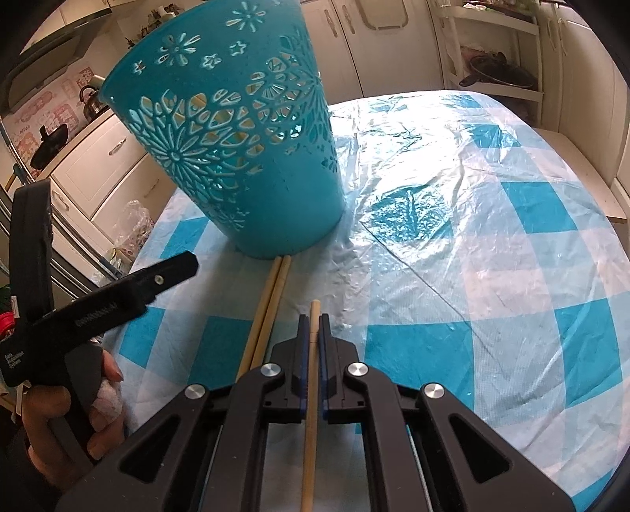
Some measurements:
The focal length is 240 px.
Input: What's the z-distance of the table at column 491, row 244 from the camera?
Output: Approximately 12.4 cm.
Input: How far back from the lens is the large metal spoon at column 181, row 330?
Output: No large metal spoon in view, so I can't say.
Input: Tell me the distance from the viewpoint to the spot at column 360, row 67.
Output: Approximately 75.7 cm.
